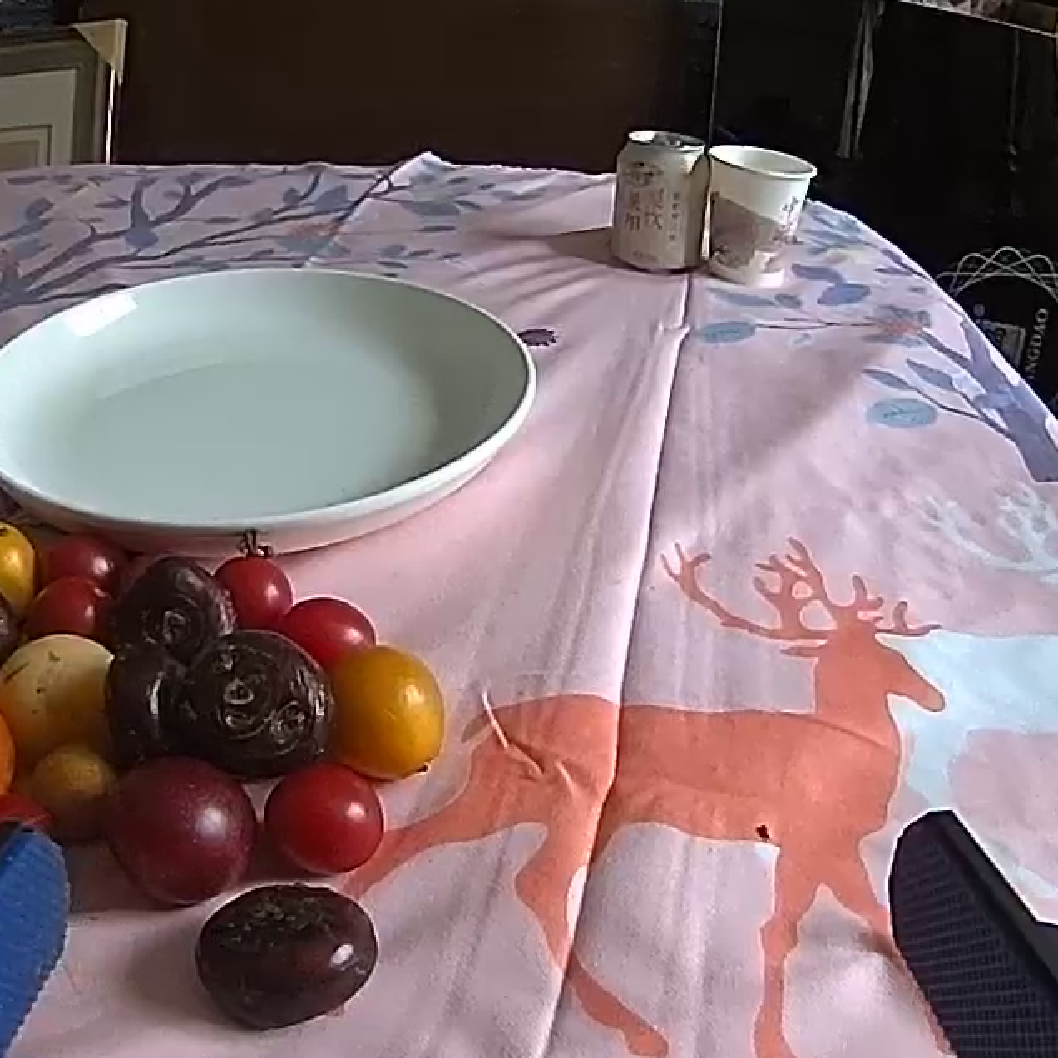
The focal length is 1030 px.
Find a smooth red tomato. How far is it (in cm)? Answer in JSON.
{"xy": [325, 819], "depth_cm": 25.7}
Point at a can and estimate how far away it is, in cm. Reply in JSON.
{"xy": [657, 227], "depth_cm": 66.9}
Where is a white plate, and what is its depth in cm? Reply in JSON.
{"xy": [296, 406], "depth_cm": 48.0}
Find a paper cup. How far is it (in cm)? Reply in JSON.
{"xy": [759, 188], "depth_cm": 63.0}
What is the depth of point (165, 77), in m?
1.37
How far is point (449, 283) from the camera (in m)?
0.64
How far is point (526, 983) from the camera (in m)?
0.23
